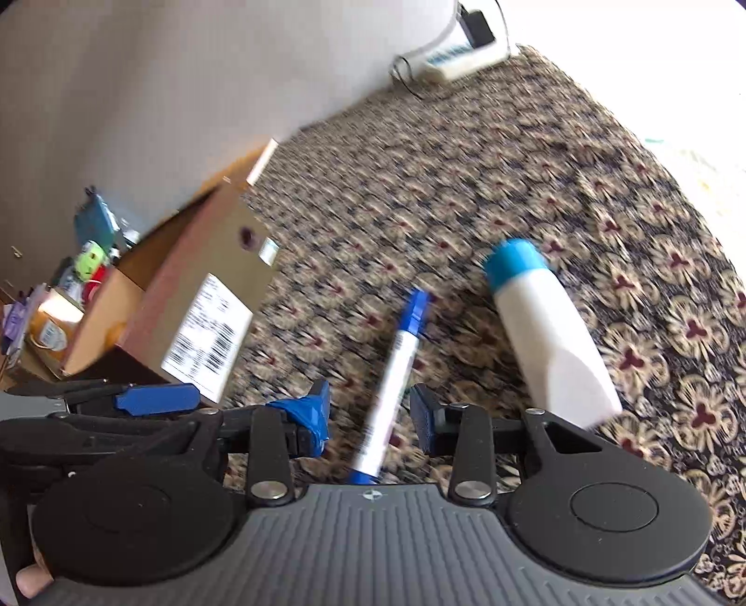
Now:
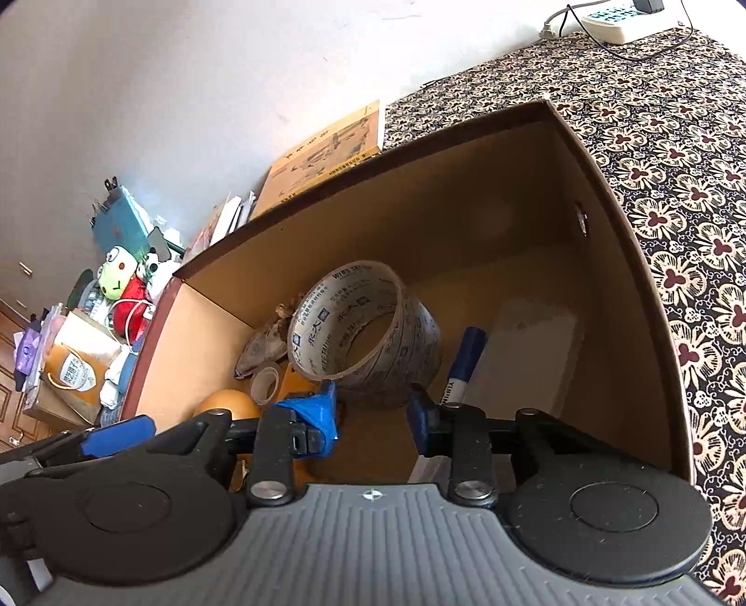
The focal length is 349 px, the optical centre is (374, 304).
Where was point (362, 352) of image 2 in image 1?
hidden
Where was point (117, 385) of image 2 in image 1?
hidden
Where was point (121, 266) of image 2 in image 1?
[93, 256]
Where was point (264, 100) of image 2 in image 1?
[194, 140]
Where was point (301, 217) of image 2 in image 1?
[158, 237]
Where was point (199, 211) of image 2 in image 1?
[153, 218]
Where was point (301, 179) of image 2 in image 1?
hidden
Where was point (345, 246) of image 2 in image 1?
hidden
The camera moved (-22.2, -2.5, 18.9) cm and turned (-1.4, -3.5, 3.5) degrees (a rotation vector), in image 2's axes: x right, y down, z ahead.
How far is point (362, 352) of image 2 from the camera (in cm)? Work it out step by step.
In image 1: hidden, so can't triangulate
Depth ≈ 25.4 cm
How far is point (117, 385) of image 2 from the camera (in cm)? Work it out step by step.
In image 1: hidden, so can't triangulate
Depth ≈ 57.4 cm
